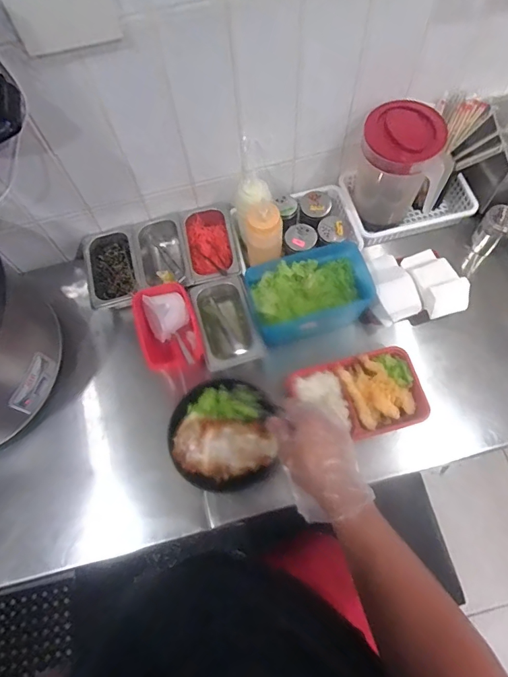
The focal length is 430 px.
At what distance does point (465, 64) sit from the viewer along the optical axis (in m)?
0.747

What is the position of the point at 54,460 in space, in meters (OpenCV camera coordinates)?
(-0.389, 0.238, 0.842)

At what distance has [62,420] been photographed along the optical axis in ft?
2.875

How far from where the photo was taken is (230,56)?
653 millimetres

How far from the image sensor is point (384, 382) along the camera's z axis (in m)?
0.755

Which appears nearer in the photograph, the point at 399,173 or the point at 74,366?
the point at 399,173

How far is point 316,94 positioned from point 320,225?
228mm

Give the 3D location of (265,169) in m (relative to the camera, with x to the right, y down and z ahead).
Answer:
(0.022, -0.328, 0.838)

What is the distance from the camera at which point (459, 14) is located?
0.662 metres

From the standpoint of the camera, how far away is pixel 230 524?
75.0 centimetres

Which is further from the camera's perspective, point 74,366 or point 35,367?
point 74,366

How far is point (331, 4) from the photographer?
0.607 metres

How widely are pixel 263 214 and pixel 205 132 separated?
0.617ft

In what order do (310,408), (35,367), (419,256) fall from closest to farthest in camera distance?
(310,408) → (35,367) → (419,256)

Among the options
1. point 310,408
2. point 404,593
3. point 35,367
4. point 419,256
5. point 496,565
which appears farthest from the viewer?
point 496,565

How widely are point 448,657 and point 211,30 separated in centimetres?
78.8

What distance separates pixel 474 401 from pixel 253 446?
41.2 cm

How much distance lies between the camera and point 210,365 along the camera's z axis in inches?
30.54

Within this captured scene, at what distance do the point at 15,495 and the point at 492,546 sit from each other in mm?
1439

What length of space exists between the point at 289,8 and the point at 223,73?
0.421ft

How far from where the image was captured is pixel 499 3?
657mm

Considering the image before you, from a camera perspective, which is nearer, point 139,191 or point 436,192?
point 436,192

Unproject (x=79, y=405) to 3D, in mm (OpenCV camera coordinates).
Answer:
(-357, 137, 881)
